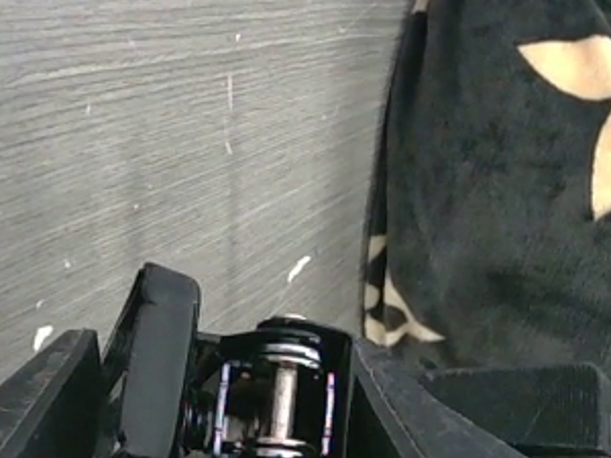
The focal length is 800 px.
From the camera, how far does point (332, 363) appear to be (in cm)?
13.5

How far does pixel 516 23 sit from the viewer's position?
1.888 feet

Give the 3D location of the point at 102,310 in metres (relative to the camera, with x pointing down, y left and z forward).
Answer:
(0.032, 0.080, 0.306)

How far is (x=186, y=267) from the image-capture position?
36.2cm

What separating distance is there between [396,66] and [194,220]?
0.29 metres

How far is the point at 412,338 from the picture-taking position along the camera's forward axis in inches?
24.17

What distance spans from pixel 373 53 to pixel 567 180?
152 millimetres

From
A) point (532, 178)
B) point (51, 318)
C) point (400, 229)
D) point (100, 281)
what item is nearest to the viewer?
point (51, 318)

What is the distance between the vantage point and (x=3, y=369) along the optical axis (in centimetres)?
25.7

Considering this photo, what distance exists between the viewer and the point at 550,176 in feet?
1.79

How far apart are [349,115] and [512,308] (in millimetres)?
175

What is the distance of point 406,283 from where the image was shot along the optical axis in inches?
23.48

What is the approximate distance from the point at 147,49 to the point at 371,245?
1.103 feet

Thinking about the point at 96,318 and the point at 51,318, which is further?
the point at 96,318

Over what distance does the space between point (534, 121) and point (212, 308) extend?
277 mm

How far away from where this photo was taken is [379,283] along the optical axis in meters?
0.62

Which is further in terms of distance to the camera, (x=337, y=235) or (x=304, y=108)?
(x=337, y=235)

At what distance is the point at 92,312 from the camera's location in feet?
0.98

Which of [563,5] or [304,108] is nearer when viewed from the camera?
[304,108]

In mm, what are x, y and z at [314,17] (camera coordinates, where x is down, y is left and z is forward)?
(-117, -4, 449)

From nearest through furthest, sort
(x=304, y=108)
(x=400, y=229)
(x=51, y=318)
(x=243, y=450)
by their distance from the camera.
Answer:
(x=243, y=450), (x=51, y=318), (x=304, y=108), (x=400, y=229)

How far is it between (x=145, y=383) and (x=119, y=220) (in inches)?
7.26

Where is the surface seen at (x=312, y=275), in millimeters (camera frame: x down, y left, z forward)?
(30, -4, 515)
